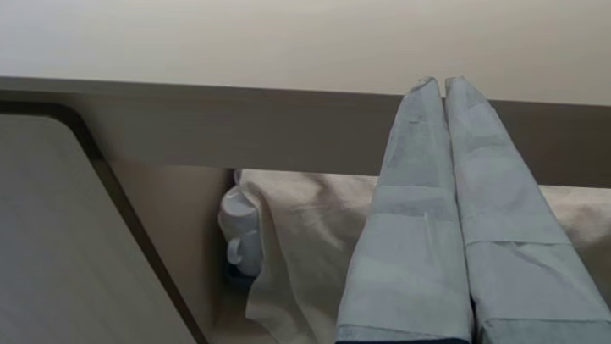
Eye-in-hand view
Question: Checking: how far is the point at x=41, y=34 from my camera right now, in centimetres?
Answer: 49.8 cm

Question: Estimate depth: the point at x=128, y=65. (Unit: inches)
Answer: 17.9 in

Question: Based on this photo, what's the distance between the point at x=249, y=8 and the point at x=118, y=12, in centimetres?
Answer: 11.4 cm

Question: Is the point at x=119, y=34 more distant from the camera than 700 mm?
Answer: No

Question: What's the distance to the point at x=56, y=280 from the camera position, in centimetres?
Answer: 70.7 cm

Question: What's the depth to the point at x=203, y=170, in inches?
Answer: 29.1 in

